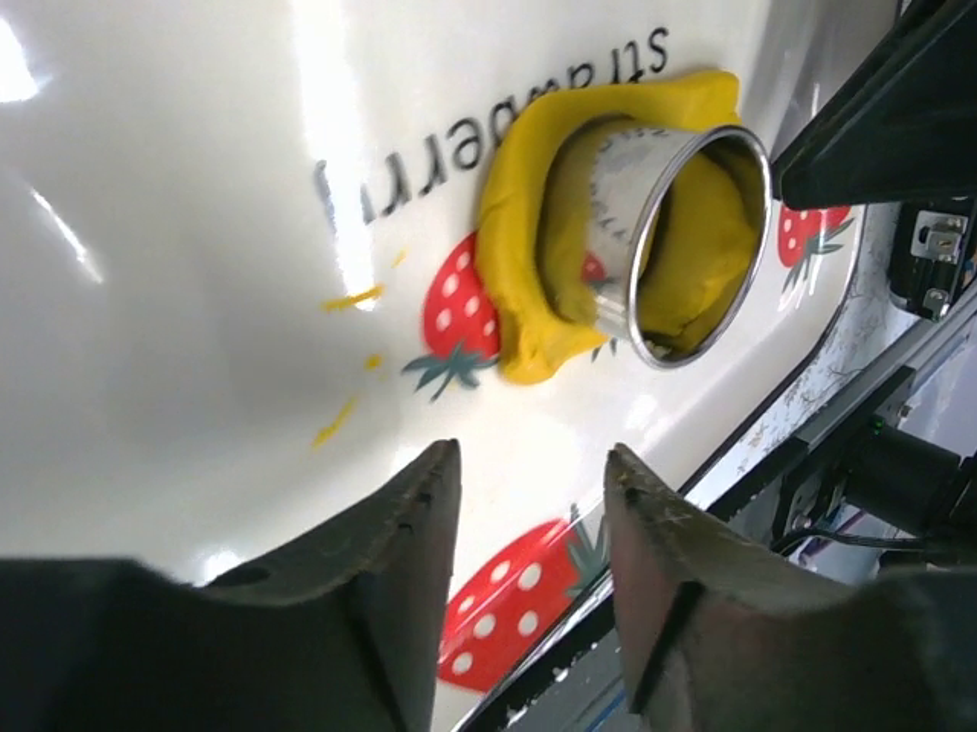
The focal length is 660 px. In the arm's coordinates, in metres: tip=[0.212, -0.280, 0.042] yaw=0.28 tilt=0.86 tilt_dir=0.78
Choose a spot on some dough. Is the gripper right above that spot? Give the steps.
Dough: at (535, 345)
Where the gripper would land: (445, 407)
Gap right in the picture ≈ 0.026 m
Gap up in the picture ≈ 0.011 m
Picture right, in the arm's axes = (cos(yaw), sin(yaw)) = (cos(0.28), sin(0.28)) = (0.961, 0.276)
Picture up, in the arm's axes = (-sin(yaw), cos(yaw)) = (-0.276, 0.961)
Move = gap right · picture right + gap up · picture up = 0.026 · (0.961, 0.276) + 0.011 · (-0.276, 0.961) = (0.022, 0.018) m
Target = tip + move = (0.212, -0.280) + (0.022, 0.018) = (0.234, -0.262) m
Length of the move = √(0.022² + 0.018²) = 0.028 m
Lined up (within 0.02 m)? 0.028 ≥ 0.02, so no
